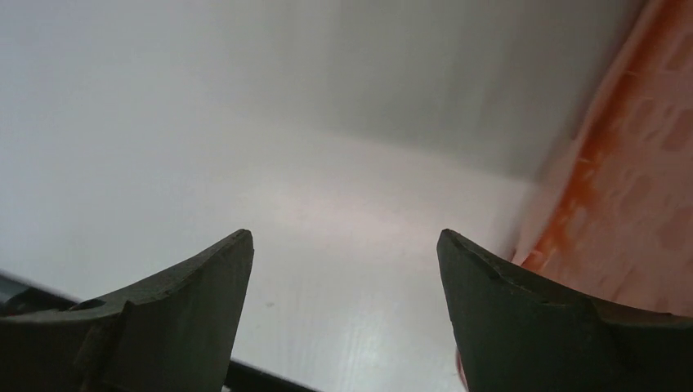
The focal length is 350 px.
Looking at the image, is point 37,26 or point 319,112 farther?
point 37,26

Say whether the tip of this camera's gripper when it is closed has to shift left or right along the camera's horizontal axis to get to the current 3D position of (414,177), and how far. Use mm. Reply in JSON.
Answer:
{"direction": "right", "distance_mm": 37}

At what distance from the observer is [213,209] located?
0.786 ft

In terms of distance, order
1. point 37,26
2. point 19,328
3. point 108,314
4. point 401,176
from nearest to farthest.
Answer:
1. point 19,328
2. point 108,314
3. point 401,176
4. point 37,26

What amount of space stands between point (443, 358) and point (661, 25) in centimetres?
20.4

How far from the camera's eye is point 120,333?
2.43 inches

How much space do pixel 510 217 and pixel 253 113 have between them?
0.153 m

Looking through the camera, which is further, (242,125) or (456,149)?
(242,125)

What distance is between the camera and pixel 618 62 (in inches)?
5.72

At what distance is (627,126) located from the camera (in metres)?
0.152

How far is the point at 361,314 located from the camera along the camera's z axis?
0.767 ft

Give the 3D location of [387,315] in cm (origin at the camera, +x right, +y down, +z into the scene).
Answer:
(2.5, 7.7, 22.8)

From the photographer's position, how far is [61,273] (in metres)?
0.320

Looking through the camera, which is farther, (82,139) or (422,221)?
(82,139)

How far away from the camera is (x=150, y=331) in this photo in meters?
0.071

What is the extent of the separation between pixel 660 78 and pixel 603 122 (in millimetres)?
24

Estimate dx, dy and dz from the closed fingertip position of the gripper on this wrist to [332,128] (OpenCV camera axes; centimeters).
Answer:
(-0.8, -5.4, 4.4)

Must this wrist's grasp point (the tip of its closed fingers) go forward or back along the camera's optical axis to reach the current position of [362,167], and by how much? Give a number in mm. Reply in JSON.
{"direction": "forward", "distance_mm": 47}

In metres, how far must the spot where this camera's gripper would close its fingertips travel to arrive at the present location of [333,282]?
0.091

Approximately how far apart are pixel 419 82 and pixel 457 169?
0.158 ft

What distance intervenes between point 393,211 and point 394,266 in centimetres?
3.6

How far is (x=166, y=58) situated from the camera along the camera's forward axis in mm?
209

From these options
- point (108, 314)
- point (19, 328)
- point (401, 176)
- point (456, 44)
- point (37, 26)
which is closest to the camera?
point (19, 328)

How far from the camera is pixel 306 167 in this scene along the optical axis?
0.207 metres

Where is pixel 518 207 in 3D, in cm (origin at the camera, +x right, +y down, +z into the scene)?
(8.6, 0.6, 17.9)

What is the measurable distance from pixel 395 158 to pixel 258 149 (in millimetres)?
83

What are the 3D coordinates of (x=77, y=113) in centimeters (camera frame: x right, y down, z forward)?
(-19.2, -5.8, 24.6)
